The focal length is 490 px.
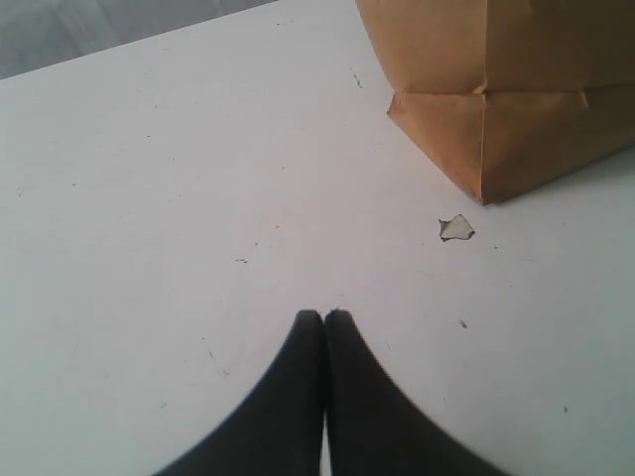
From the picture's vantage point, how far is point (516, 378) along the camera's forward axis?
0.23 meters

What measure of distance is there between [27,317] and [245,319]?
0.16m

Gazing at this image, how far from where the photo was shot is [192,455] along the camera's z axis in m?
0.06

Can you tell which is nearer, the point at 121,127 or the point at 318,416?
the point at 318,416

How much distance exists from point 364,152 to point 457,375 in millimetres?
193

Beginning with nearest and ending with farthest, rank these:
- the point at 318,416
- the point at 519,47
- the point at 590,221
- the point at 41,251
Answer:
the point at 318,416 < the point at 519,47 < the point at 590,221 < the point at 41,251

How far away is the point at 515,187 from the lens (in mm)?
299

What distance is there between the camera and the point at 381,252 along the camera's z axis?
0.30 meters

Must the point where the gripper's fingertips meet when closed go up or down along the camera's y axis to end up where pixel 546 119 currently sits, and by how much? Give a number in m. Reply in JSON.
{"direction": "up", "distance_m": 0.084}

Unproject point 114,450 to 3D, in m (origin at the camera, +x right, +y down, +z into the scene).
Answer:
(-0.100, 0.117, 0.246)

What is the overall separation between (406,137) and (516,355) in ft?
0.64

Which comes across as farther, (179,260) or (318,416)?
(179,260)

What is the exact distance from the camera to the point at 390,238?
30.7cm

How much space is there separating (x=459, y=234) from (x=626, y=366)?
0.355 feet

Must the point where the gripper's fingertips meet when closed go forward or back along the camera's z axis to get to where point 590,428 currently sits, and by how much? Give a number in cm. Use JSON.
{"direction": "forward", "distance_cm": 8.6}

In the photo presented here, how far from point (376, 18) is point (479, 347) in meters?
0.20

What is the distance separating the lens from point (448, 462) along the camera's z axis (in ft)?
0.20

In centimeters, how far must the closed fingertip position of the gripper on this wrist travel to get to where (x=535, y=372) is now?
15.2

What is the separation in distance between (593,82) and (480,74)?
0.195 feet

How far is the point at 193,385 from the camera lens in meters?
0.26

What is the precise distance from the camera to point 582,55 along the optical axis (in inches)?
9.36

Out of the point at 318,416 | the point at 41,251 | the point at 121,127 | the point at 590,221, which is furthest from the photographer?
the point at 121,127

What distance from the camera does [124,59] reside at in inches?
24.45

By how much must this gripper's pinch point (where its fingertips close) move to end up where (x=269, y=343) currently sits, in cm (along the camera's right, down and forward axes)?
(-2.8, 3.9, 15.1)

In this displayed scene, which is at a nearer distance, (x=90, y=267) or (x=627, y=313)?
(x=627, y=313)

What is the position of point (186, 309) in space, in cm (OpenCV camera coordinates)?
(-8.0, 5.8, 30.3)

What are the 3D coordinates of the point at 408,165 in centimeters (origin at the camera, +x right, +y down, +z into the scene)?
(6.7, -3.7, 35.6)
